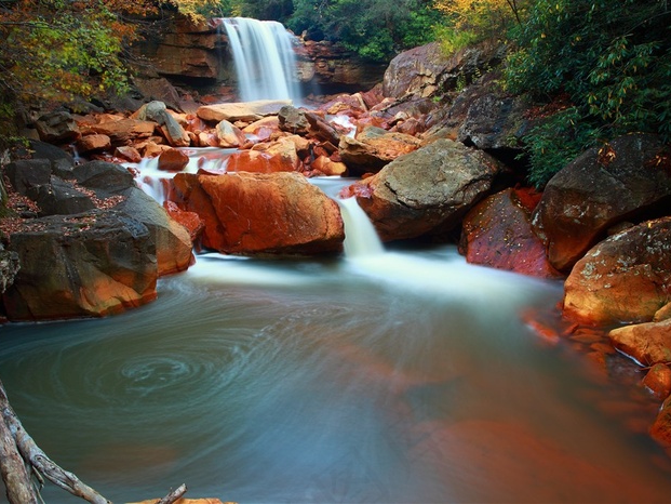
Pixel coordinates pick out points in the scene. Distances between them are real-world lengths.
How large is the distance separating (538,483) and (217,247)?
6727 mm

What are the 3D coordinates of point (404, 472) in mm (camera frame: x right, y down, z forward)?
(491, 1568, 3420)

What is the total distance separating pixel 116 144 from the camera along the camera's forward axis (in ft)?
39.3

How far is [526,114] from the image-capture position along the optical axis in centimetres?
879

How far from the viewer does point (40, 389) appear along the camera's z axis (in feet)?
14.4

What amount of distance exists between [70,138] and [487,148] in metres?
9.06

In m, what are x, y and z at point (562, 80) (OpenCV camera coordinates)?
(3.81, -2.88, 8.16)

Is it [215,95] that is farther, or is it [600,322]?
[215,95]

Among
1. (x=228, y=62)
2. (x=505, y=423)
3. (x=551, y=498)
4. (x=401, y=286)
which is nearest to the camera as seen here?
(x=551, y=498)

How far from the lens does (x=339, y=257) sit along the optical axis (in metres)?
8.70

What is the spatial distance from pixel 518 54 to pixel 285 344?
7.10m

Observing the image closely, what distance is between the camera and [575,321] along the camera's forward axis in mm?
5785

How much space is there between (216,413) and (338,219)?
4860mm

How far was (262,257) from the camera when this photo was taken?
28.1 feet

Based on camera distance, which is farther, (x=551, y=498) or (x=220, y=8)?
(x=220, y=8)

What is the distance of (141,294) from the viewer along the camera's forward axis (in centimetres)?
641

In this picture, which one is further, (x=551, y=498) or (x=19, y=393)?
(x=19, y=393)

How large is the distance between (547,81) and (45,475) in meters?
8.94

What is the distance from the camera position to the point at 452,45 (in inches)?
612

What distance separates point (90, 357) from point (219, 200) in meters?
4.19

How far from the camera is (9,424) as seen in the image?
95.0 inches

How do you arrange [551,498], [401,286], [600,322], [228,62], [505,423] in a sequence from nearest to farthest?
1. [551,498]
2. [505,423]
3. [600,322]
4. [401,286]
5. [228,62]

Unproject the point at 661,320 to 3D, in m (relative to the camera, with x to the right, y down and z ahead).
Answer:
(3.44, 0.73, 5.16)
